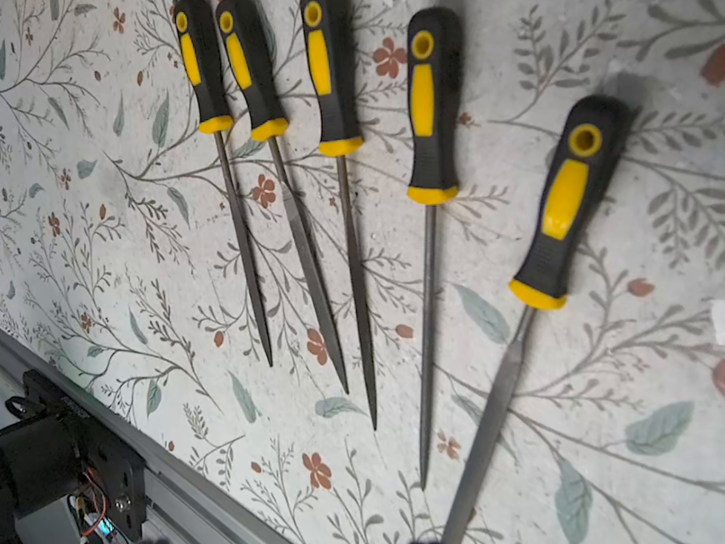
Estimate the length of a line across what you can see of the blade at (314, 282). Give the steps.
Actual size ≈ 11.4 cm
Edge pixels: (272, 138), (346, 392)
Apparent size = √((346 − 272)² + (392 − 138)²) = 265 px
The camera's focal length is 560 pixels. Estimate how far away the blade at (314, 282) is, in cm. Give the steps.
Distance from the camera = focal length × actual size / apparent size = 560 × 11.4 / 265 = 24.1 cm
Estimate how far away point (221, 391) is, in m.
0.328
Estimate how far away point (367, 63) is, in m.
0.221
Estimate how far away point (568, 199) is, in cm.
16.5
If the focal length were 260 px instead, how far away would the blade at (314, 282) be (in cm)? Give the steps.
Distance from the camera = focal length × actual size / apparent size = 260 × 11.4 / 265 = 11.2 cm
